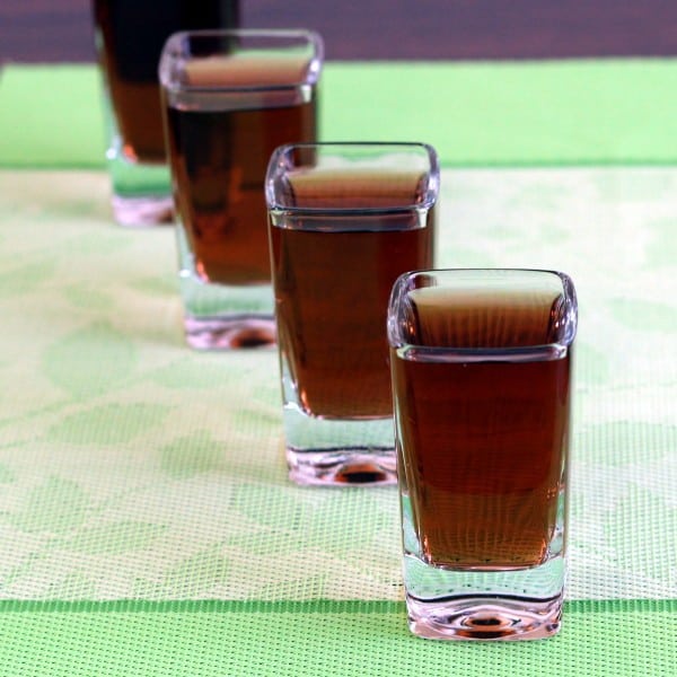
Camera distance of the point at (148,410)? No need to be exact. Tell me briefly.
The camera is separated from the point at (148,410) by 24 inches.
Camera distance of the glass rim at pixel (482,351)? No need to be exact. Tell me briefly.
The camera is separated from the glass rim at pixel (482,351) by 19 inches.
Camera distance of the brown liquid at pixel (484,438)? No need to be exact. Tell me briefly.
The camera is separated from the brown liquid at pixel (484,438) by 19 inches.
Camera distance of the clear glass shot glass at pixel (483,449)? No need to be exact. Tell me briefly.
The camera is separated from the clear glass shot glass at pixel (483,449) by 19 inches.
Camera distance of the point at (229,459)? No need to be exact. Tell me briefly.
The camera is separated from the point at (229,459) by 23 inches.
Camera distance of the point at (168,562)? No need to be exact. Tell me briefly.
The camera is separated from the point at (168,562) by 21 inches.
